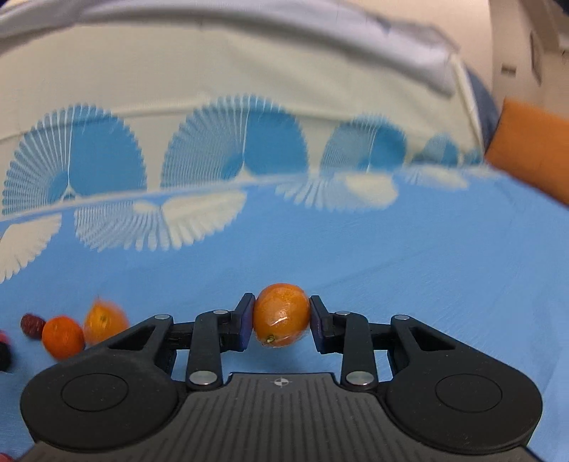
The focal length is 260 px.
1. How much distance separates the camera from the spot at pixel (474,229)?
Roughly 34.0 centimeters.
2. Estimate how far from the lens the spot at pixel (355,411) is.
Roughly 4.5 centimeters.
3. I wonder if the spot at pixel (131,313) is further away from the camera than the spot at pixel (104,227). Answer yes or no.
No.
